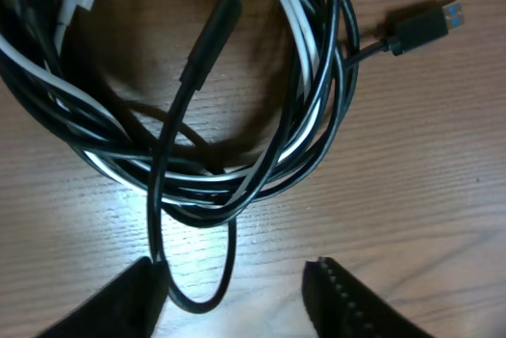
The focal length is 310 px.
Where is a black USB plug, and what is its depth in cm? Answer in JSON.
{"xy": [429, 25], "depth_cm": 14.6}
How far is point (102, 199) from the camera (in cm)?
15.6
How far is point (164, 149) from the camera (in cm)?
9.1
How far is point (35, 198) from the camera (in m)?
0.147
